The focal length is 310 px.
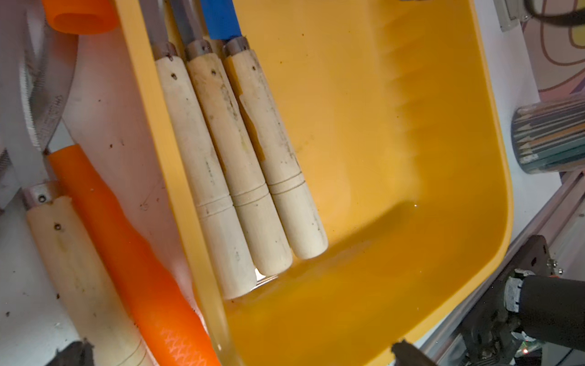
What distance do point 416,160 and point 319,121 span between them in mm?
103

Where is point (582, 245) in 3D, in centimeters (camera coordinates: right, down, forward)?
(42.1, 8.8, 54.6)

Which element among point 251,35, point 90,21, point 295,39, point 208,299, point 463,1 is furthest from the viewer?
point 463,1

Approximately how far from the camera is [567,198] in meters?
0.534

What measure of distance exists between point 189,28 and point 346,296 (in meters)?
0.178

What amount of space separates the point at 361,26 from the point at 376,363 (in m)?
0.235

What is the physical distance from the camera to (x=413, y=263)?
0.227 m

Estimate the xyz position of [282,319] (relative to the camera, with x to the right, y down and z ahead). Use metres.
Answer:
(-0.008, 0.077, 0.186)

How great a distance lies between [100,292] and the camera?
0.419 ft

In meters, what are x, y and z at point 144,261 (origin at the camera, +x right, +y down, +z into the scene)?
(-0.078, 0.039, 0.149)

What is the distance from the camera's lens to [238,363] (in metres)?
0.117

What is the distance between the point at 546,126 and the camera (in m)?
0.416

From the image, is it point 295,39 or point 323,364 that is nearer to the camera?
point 323,364

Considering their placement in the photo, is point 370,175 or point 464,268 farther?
point 370,175

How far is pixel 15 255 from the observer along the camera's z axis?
0.123 metres

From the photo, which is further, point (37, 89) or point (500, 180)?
point (500, 180)

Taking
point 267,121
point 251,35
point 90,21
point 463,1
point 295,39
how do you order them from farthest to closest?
point 463,1 > point 295,39 > point 251,35 > point 267,121 > point 90,21

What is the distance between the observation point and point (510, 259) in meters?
0.410

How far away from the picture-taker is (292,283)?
208 millimetres

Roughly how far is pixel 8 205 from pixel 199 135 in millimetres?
97

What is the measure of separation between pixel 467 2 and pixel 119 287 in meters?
0.289

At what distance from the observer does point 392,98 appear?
0.936 feet

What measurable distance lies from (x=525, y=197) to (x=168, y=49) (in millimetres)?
462
